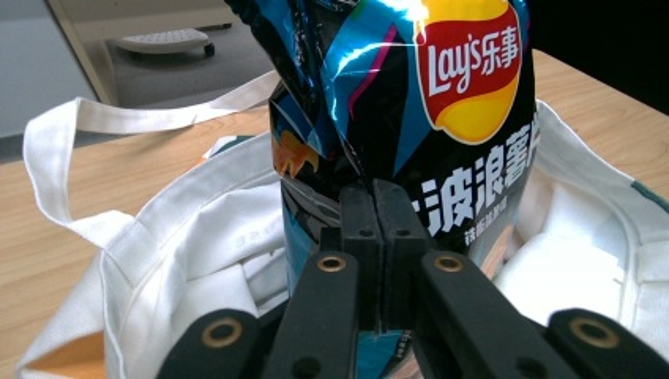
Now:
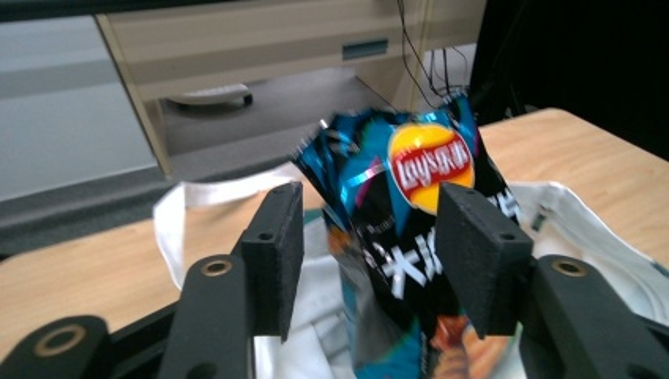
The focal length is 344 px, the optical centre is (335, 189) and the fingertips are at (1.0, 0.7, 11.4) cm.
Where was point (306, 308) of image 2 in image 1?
[232, 245]
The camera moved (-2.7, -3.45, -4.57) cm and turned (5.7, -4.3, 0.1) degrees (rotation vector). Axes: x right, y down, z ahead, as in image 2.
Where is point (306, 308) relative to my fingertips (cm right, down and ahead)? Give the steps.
Match in image 1: (232, 245)
Lens distortion: small
Without the rotation = (232, 245) rotated by (-5.7, 4.3, -0.1) degrees = (258, 280)
Shift in x = 258 - 306 = -48 px
Pixels from centre = 258 - 335 = -77 px
Depth = (focal length * move right - pixels from centre * move ahead) / shift = (344 * (-2.7) - (-77) * (-4.57)) / (-48) = (-928.8 - 351.89) / (-48) = -1280.69 / (-48) = 26.7 cm
Right of the camera = (x - centre x) * depth / focal length = (306 - 335) * 26.7 / 344 = -2.3 cm
Down from the camera = (y - centre y) * depth / focal length = (308 - 189) * 26.7 / 344 = 9.2 cm
Offset = (right, down, depth) - fingertips = (-2.3, 9.2, 26.7) - (1.0, 0.7, 11.4) = (-3.3, 8.5, 15.3) cm
Would the fingertips close on that exact spot? no
